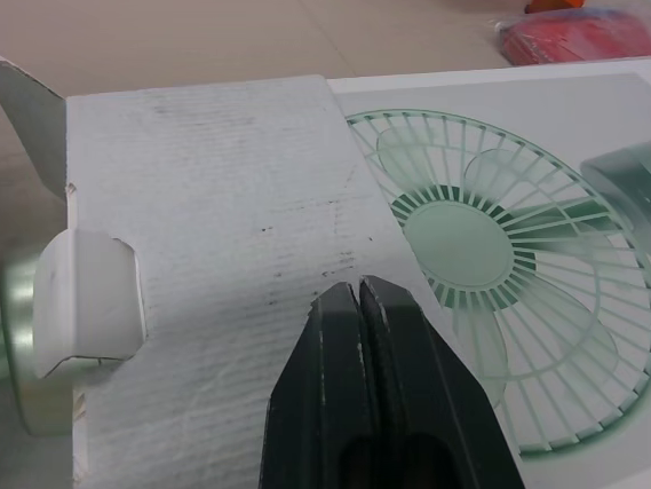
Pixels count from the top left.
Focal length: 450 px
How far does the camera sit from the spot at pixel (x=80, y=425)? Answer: 7.9 cm.
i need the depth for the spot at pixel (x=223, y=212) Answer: 11.3 cm.
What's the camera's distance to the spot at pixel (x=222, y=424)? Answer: 8.2 cm.
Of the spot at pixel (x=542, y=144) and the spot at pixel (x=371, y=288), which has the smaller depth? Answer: The spot at pixel (x=371, y=288).
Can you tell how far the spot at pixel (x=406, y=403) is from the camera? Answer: 6.1 cm.
